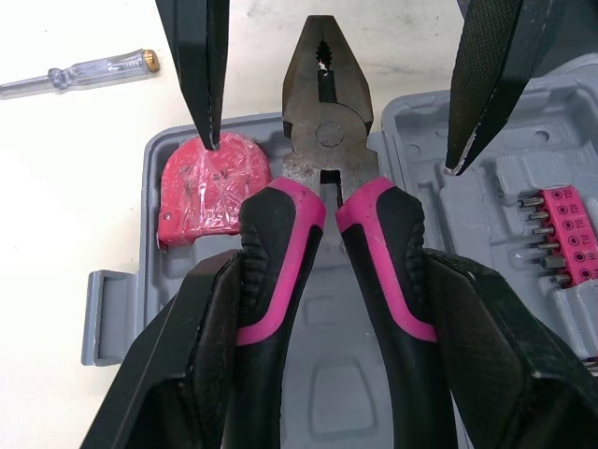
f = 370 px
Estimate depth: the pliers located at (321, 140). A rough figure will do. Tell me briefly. The camera is separated from the pliers located at (321, 140) by 11 cm.
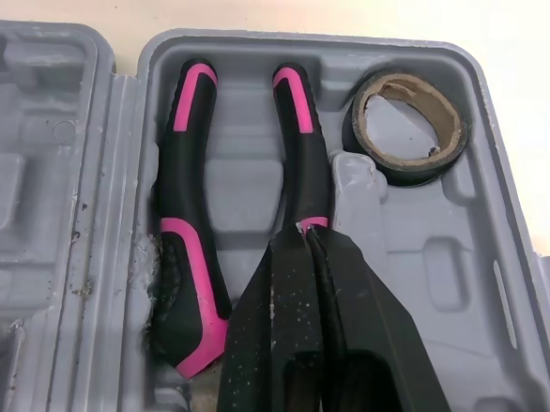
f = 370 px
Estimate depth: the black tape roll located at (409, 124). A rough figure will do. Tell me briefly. The camera is separated from the black tape roll located at (409, 124) by 13 cm.
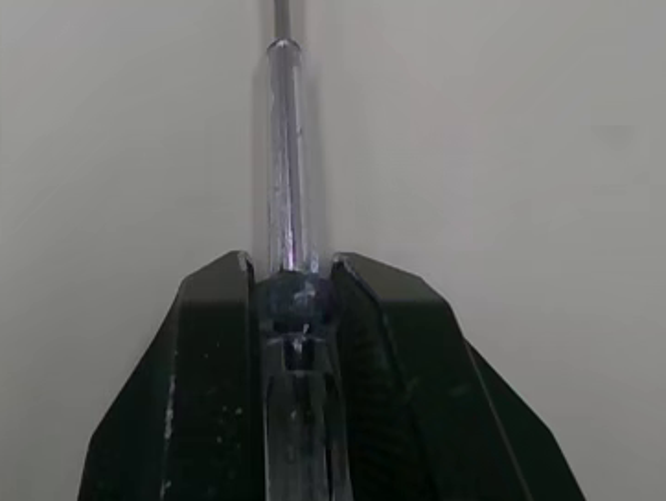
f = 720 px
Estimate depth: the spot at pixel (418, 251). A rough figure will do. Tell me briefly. The camera is separated from the spot at pixel (418, 251) by 12 cm.
